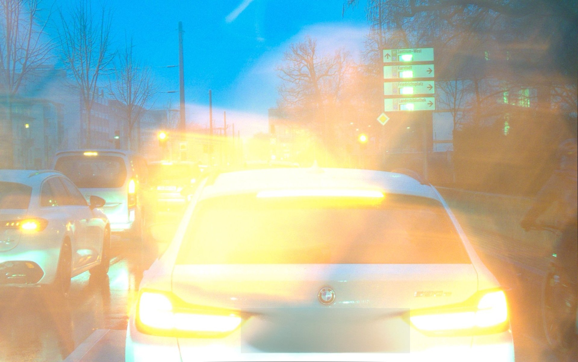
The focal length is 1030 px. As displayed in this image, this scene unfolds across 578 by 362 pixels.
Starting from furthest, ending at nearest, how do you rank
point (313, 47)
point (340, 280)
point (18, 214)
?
point (313, 47) → point (18, 214) → point (340, 280)

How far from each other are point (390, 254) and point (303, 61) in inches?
1257

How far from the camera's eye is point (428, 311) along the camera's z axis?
421 centimetres

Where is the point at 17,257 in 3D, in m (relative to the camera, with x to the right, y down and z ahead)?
(-2.74, 0.81, 10.51)

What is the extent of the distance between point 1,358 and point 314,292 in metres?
7.02

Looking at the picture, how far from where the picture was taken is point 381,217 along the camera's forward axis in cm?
426

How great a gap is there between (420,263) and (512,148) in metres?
25.6

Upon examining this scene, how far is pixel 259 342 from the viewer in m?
4.25

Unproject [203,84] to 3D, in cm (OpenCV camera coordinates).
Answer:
(-499, -547, 6120)

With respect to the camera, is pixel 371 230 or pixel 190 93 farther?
pixel 190 93

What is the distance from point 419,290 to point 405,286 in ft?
0.21

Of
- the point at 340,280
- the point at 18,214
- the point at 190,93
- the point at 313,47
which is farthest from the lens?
the point at 190,93

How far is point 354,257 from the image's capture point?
425 centimetres

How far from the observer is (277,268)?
4283mm

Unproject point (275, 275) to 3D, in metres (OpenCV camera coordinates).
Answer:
(-0.05, 0.40, 4.26)

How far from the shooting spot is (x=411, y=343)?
422 cm

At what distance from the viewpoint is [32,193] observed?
34.9ft

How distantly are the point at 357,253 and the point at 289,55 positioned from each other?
31939 mm

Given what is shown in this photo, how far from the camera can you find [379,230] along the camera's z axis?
4240 millimetres

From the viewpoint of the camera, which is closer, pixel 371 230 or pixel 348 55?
pixel 371 230

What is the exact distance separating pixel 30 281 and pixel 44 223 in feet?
1.97

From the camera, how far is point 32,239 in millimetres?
10589

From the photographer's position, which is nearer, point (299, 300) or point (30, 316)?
point (299, 300)
